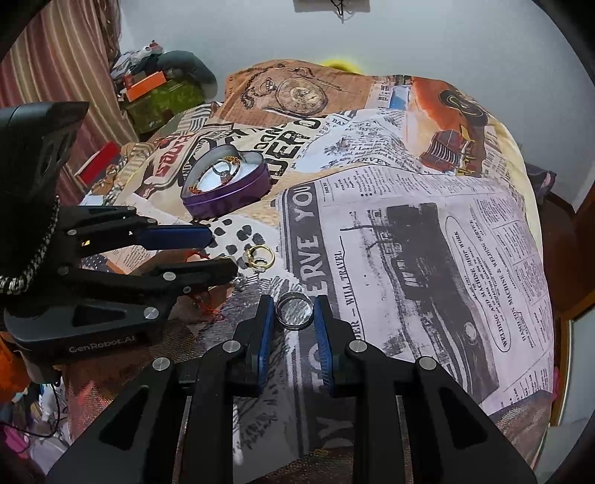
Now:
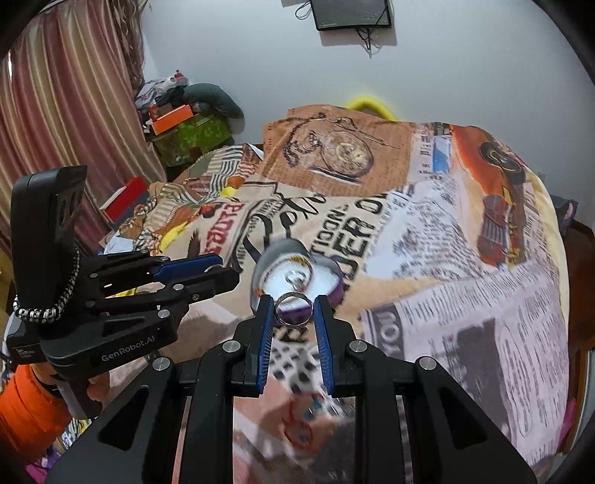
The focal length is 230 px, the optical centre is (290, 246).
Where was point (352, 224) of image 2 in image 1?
[288, 136]
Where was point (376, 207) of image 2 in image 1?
[313, 123]
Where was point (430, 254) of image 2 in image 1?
[361, 151]
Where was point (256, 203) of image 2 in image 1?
[206, 132]
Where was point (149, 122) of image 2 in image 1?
[123, 91]
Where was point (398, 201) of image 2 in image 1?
[338, 121]
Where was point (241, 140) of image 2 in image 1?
[211, 101]
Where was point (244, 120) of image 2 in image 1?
[216, 85]
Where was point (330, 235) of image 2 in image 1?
[265, 144]
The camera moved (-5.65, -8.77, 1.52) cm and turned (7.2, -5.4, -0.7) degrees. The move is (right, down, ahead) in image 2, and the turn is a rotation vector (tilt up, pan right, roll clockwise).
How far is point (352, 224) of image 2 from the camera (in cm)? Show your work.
Match in image 1: (288, 136)
Lens distortion: too large to triangulate
Depth by eye ≈ 29.9 cm
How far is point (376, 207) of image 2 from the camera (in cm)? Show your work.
Match in image 1: (313, 123)
Lens distortion: too large to triangulate
Depth by eye ≈ 31.2 cm
